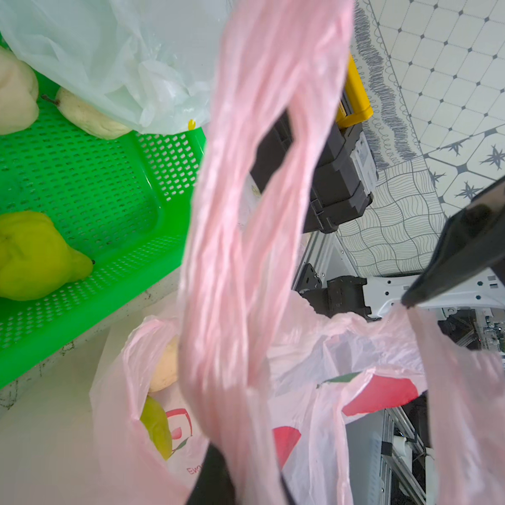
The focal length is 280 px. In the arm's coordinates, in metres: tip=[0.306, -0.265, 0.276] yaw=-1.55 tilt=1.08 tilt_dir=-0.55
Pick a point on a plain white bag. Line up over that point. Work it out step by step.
Plain white bag: at (112, 56)
Spot straight below the gripper: (43, 378)
Gap right in the picture ~ -0.029 m (as if seen from straight overhead; perspective puts the point's pixel right of the landing spot)
Gap up in the picture ~ 0.255 m
Picture right, in the arm's axes = (cos(yaw), sin(yaw)) = (cos(-1.55), sin(-1.55)) = (0.021, -1.000)
Picture up, in the arm's axes = (-sin(yaw), cos(yaw)) = (1.000, 0.021)
Move = gap right * picture right + gap up * picture up = -0.029 * (0.021, -1.000) + 0.255 * (1.000, 0.021) = (0.254, 0.034) m
Target = tip + move = (0.306, -0.265) + (0.254, 0.034) = (0.560, -0.231) m
Length of the move = sqrt(0.254**2 + 0.034**2) = 0.256 m
Lined up before the move (within 0.02 m)? 0.256 >= 0.02, so no
